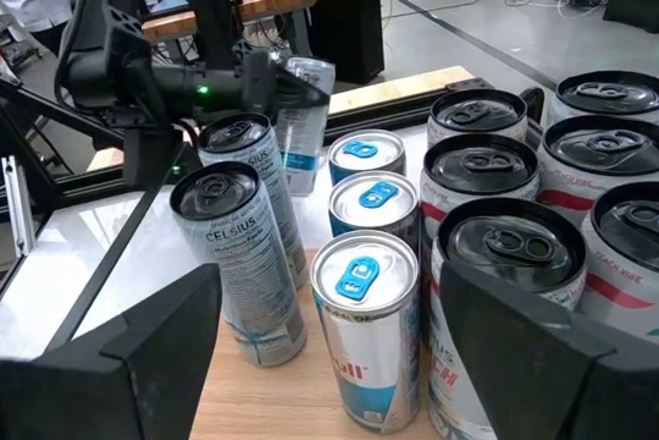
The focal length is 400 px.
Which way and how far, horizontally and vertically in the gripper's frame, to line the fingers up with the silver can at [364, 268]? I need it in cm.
Right 2.2 cm; down 3.6 cm
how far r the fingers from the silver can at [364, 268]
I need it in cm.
9.0 cm
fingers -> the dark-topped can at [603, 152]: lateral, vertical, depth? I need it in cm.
Right 13.9 cm; up 1.9 cm; forward 9.5 cm
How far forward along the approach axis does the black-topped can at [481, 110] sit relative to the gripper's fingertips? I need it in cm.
16.2 cm
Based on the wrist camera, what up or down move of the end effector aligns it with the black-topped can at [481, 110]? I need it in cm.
Up 3.3 cm
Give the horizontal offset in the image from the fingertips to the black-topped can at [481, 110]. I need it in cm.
Right 10.6 cm
